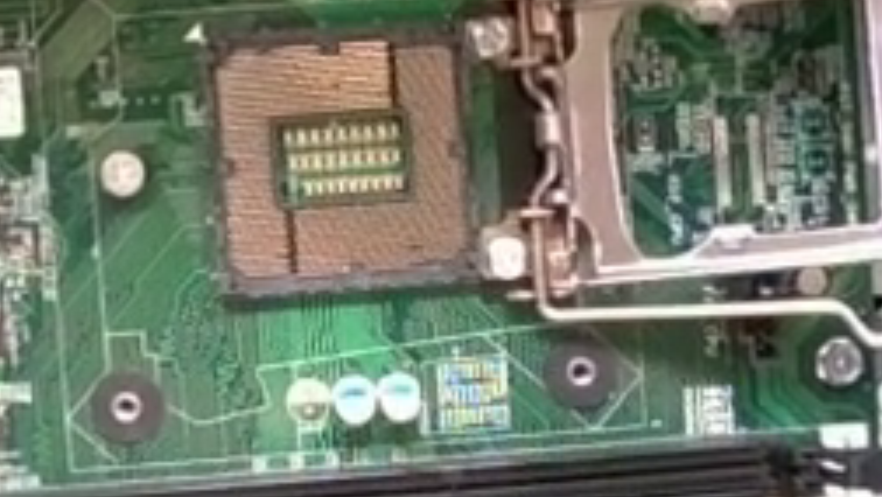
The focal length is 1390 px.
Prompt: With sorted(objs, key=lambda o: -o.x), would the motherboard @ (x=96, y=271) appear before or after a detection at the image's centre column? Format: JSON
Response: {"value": "after"}

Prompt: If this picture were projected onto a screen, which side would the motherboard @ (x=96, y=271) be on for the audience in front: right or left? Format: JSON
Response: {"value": "left"}

